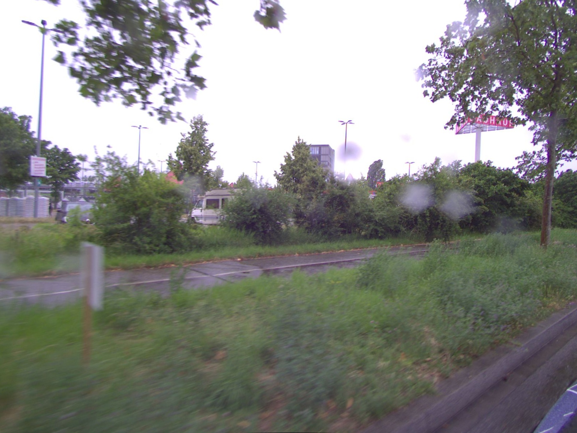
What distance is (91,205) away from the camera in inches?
456

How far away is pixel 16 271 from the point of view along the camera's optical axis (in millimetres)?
7411

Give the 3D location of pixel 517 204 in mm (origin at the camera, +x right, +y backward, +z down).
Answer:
(16118, -25102, -787)

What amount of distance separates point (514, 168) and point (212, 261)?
23762mm

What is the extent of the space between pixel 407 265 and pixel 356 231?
9.46m

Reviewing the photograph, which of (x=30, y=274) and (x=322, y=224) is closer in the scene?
(x=30, y=274)

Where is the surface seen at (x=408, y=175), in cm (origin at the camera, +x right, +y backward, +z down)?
(665, -1975, -220)

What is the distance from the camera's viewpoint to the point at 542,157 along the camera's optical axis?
932 inches

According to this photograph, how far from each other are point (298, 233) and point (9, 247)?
29.5ft

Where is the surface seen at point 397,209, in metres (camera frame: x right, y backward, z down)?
(5.75, -18.86, -0.36)

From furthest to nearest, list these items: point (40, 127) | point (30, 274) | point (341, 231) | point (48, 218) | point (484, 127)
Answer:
point (484, 127) → point (40, 127) → point (341, 231) → point (48, 218) → point (30, 274)

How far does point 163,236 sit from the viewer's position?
9851 mm

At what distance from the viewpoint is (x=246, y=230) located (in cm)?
1327

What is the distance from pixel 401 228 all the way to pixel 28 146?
83.4 feet

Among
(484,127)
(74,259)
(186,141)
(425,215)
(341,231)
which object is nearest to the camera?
(74,259)

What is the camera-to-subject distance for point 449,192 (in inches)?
715

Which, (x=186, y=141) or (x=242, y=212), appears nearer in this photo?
(x=242, y=212)

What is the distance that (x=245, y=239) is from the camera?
12613 millimetres

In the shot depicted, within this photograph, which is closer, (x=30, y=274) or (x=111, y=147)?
(x=30, y=274)

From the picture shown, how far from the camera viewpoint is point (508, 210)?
23.9 meters

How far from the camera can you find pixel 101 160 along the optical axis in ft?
30.4

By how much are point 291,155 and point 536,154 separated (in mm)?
16680

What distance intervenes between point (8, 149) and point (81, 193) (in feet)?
64.0
